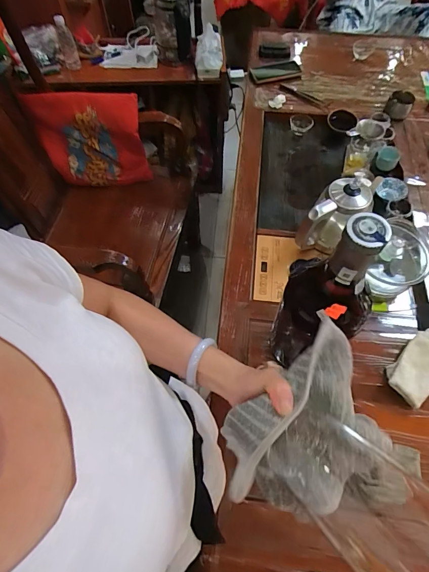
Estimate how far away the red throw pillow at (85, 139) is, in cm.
119.6
